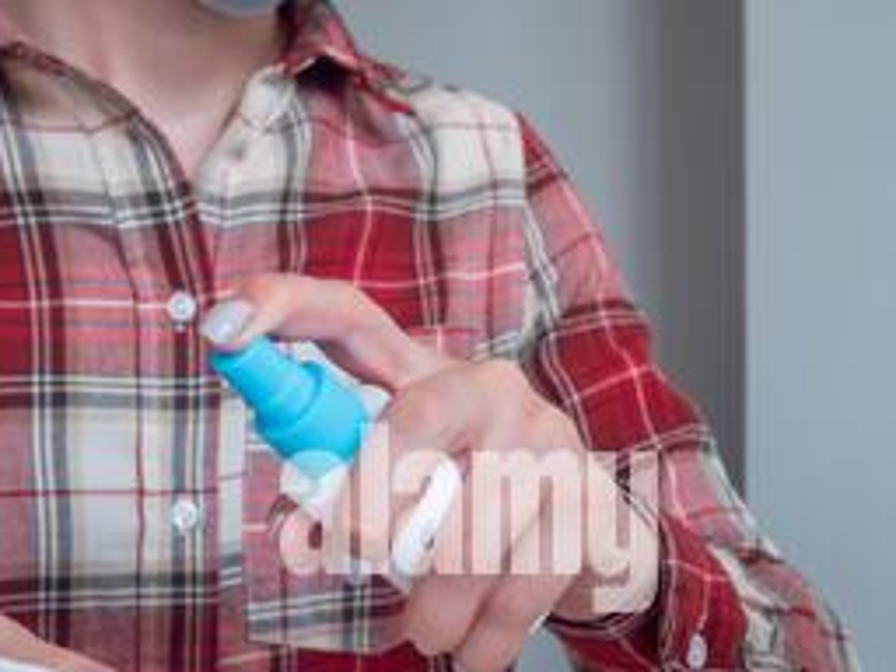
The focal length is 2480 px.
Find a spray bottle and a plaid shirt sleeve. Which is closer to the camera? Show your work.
Spray bottle: at (330, 439), depth ≈ 69.6 cm
Plaid shirt sleeve: at (715, 551), depth ≈ 103.4 cm
Depths: 69.6 < 103.4
Closer: spray bottle
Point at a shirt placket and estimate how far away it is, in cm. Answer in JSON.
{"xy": [162, 390], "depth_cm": 104.0}
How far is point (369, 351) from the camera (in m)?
0.768
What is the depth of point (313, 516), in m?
0.703
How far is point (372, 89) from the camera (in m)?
1.157
